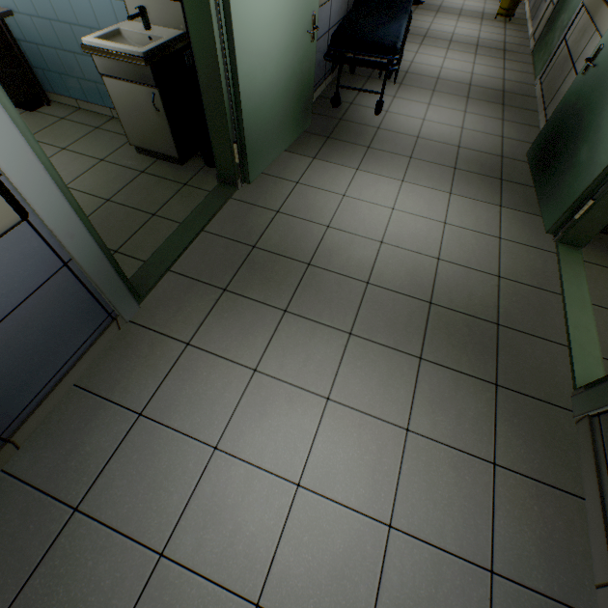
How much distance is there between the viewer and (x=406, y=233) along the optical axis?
2.82 meters

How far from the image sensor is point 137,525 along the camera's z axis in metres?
1.52

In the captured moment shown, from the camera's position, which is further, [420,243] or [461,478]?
[420,243]

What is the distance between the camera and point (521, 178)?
3.43m

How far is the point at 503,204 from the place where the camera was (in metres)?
3.14

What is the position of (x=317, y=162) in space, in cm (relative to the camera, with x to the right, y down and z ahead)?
(15, -156, 341)

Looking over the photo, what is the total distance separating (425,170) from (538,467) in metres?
2.93

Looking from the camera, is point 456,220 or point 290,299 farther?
point 456,220

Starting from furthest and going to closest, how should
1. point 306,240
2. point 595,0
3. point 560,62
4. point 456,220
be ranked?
point 560,62 → point 595,0 → point 456,220 → point 306,240

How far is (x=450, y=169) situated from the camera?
3459 millimetres

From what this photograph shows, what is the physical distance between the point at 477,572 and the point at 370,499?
567mm

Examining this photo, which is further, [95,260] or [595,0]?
[595,0]

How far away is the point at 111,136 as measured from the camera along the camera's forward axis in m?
3.52

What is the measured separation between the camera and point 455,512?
161cm

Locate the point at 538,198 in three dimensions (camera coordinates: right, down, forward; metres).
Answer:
(2.37, -1.07, 3.13)

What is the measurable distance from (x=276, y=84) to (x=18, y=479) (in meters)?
3.38

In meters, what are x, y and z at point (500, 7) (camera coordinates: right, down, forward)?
(4.34, -6.56, 6.87)

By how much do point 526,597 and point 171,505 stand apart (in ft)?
5.75

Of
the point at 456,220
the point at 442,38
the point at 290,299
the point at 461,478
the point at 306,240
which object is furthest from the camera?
the point at 442,38

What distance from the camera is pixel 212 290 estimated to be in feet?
7.73

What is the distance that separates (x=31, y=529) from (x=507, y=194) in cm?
447

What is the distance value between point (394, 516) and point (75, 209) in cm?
226

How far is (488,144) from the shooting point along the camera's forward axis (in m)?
3.82
